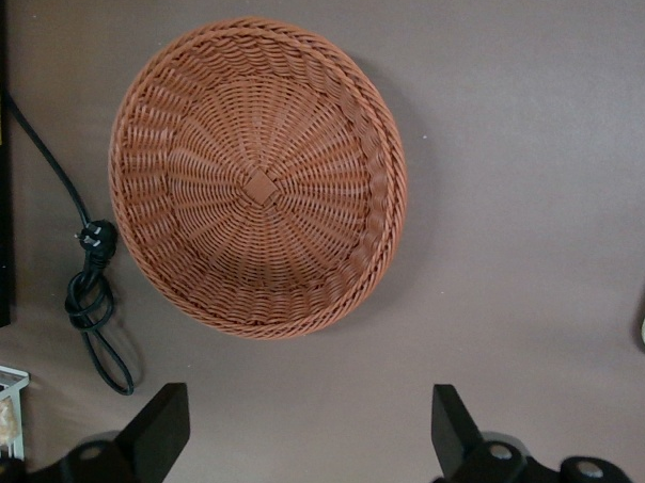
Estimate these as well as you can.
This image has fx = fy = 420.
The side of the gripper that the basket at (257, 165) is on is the left.
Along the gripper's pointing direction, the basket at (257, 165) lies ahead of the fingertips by 27 cm.
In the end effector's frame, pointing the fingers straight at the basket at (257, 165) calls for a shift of 7 cm left and 10 cm up.
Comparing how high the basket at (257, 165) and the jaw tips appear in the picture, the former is higher.
